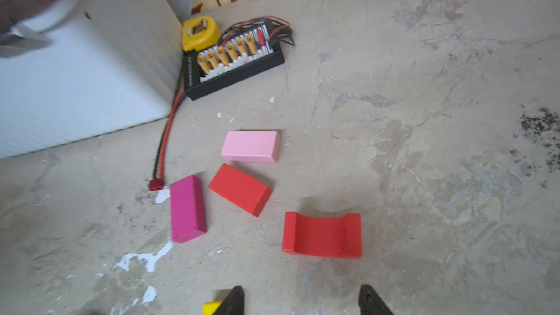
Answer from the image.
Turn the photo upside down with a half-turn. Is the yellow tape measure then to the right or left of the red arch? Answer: right
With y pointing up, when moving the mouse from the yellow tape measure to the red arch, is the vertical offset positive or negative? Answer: negative
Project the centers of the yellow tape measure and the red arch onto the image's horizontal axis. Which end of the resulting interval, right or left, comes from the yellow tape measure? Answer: left
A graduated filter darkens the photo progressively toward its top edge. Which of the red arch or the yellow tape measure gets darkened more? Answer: the yellow tape measure
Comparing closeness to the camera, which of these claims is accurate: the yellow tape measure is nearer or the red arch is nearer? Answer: the red arch is nearer
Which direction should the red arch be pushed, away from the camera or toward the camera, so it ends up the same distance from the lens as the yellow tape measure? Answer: away from the camera
